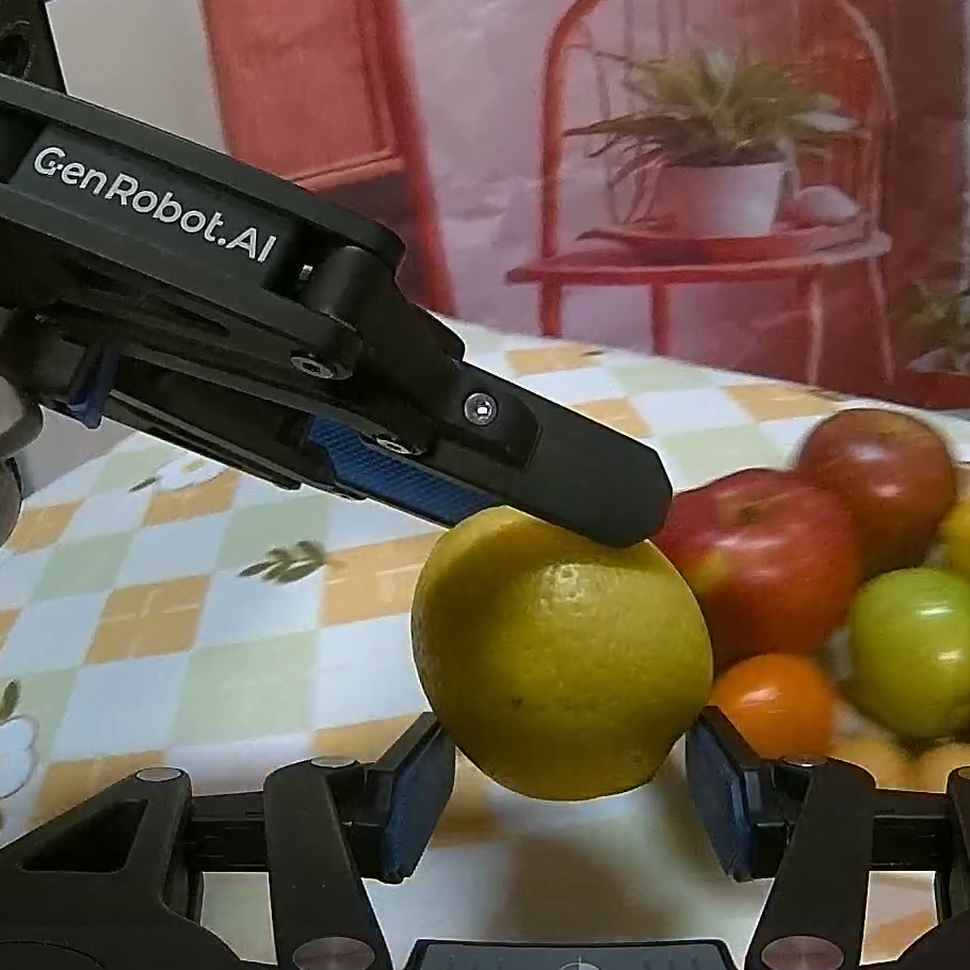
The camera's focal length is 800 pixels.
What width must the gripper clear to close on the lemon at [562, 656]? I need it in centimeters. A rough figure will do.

about 5cm

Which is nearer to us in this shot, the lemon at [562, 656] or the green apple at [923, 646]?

the lemon

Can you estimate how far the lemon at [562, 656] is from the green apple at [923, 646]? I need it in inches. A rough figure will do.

about 5in

